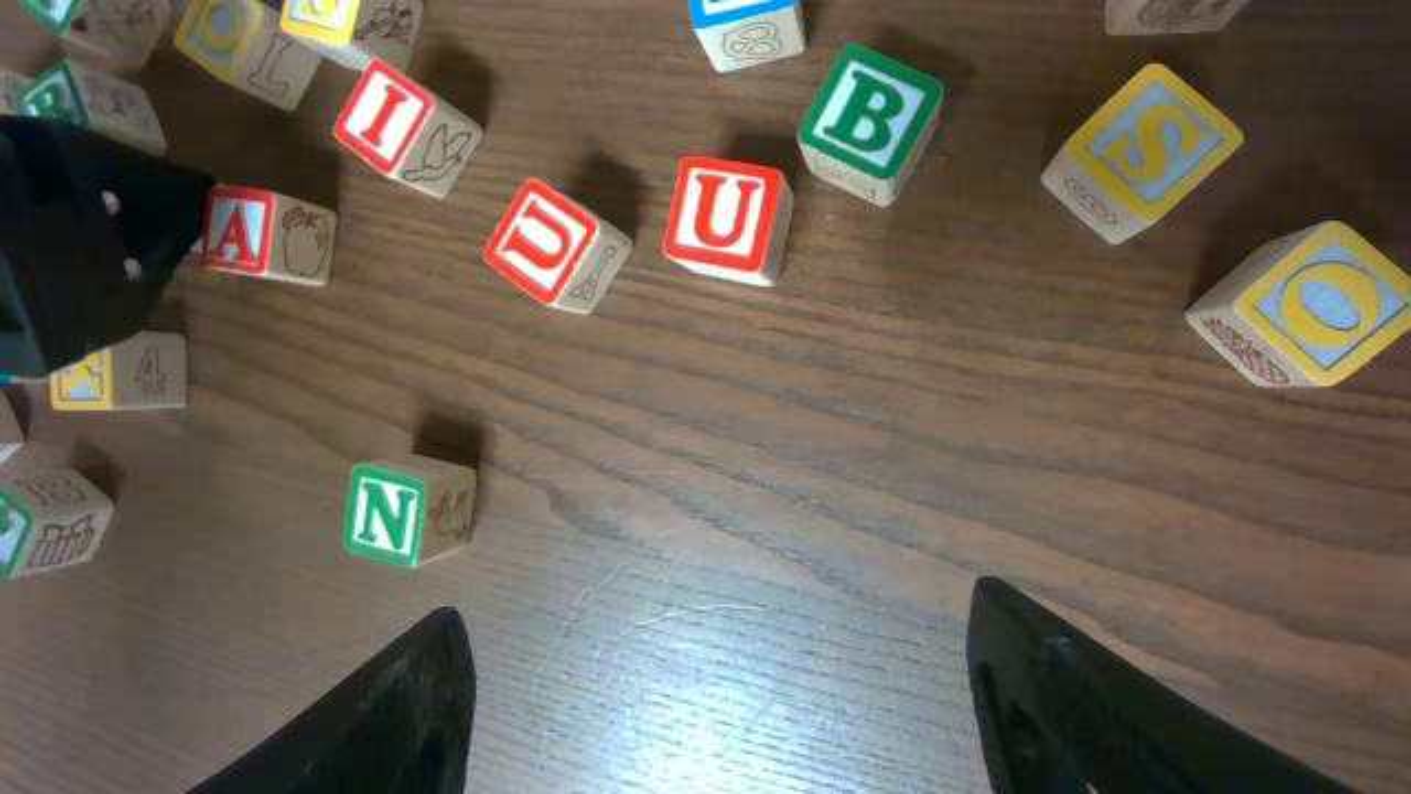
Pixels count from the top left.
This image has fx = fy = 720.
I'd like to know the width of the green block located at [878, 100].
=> Roughly 2.9 cm.
